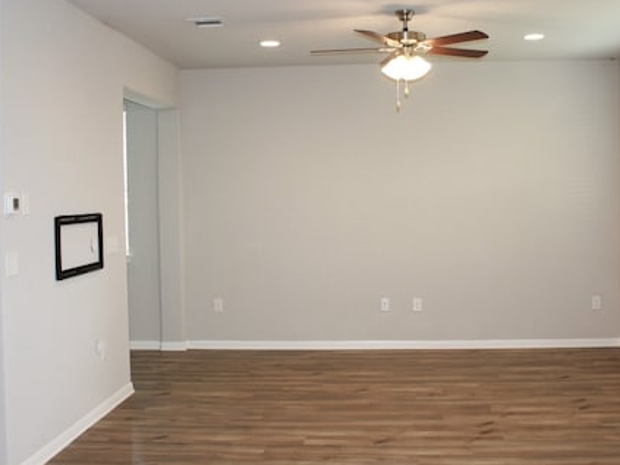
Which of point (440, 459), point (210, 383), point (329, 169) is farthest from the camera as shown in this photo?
point (329, 169)

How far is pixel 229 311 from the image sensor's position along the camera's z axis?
21.7 feet

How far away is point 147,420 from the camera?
15.2 feet

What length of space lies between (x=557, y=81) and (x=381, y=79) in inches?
65.3

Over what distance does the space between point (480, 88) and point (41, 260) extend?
4245 mm

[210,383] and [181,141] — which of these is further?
[181,141]

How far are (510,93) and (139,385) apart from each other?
4219 millimetres

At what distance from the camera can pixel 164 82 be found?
19.8 feet

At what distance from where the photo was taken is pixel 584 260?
6352 mm

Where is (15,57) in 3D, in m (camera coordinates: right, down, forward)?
(-1.58, -0.94, 3.62)

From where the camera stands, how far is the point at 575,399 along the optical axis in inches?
189

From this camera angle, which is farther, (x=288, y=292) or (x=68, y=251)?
(x=288, y=292)

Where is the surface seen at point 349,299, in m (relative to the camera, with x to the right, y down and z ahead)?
(0.38, 0.64, 6.51)

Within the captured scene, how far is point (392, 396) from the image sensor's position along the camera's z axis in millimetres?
5009

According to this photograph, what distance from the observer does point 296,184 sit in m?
6.50

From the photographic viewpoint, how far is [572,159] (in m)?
6.31

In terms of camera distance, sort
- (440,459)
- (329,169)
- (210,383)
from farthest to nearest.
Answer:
1. (329,169)
2. (210,383)
3. (440,459)

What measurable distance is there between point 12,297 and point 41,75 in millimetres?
1278

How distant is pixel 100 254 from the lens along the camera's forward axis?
4.67m

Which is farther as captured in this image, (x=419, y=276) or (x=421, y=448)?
(x=419, y=276)

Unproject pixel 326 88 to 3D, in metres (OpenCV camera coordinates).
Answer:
(0.16, -1.38, 6.42)

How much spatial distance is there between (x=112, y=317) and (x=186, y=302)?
5.82ft

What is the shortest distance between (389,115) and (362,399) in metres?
2.77
